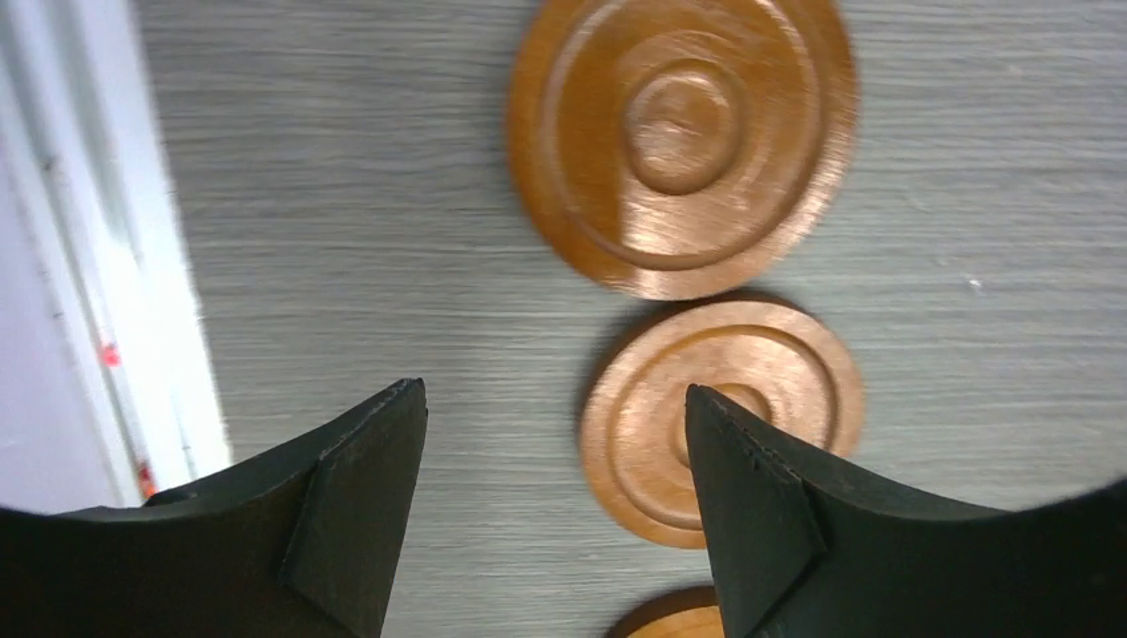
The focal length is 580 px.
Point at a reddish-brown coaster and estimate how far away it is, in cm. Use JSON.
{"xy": [682, 99], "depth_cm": 17.6}
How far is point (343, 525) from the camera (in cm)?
9.4
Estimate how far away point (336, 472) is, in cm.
9.1
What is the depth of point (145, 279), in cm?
19.2
